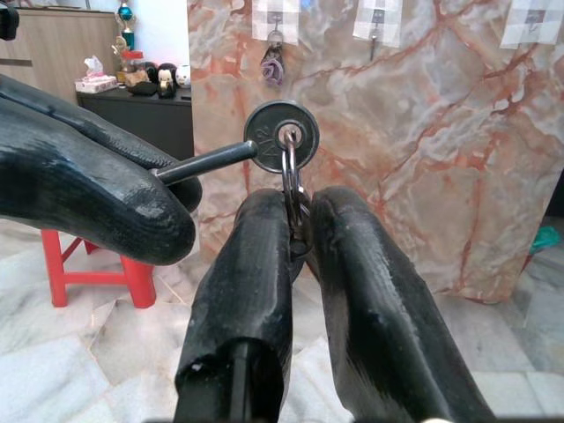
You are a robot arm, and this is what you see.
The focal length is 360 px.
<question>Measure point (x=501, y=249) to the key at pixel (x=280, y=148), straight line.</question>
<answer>39.8 inches</answer>
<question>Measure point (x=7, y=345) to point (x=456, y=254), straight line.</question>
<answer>52.5 inches</answer>
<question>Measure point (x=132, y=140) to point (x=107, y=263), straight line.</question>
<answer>58.0 inches</answer>
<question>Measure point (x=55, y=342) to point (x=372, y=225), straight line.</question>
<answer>51.3 inches</answer>
